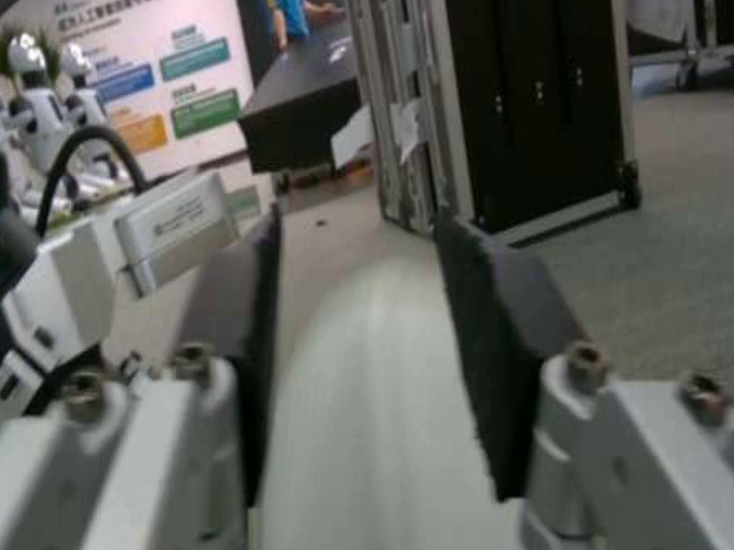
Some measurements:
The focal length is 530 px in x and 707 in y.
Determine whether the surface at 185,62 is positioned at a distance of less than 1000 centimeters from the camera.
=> yes
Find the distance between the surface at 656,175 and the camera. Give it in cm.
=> around 172.2 centimeters
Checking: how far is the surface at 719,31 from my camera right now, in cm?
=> around 246.2 centimeters
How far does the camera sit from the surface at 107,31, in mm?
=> around 5806 millimeters
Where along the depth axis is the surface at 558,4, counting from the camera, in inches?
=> around 55.8 inches
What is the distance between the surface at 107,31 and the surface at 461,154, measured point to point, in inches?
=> around 226.7 inches
